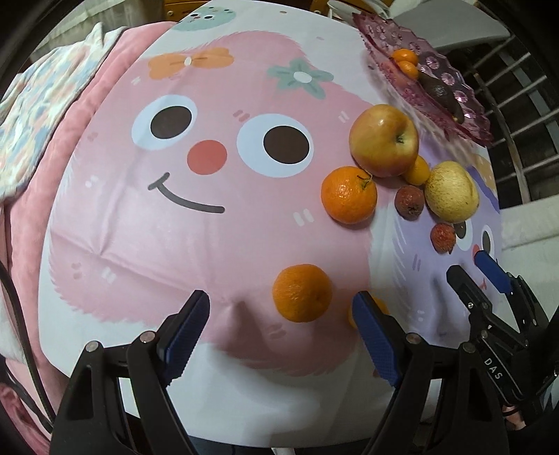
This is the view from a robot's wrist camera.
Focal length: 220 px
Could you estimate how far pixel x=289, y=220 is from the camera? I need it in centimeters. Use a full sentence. The depth of pixel x=289, y=220 is 16.7 centimeters.
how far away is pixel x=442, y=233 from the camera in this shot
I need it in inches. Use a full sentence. Pixel x=442, y=233 lies at roughly 6.9 inches from the camera.
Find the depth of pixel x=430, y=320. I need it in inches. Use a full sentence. From the viewpoint of this photo, pixel x=430, y=320 is 7.1 inches away.
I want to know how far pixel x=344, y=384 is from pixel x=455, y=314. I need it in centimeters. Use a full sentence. Pixel x=344, y=384 and pixel x=455, y=314 sit about 17.1 centimeters from each other.
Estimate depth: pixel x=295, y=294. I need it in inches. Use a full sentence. The distance from the camera to pixel x=295, y=294 is 5.0 inches.
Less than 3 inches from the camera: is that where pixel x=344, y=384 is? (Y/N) N
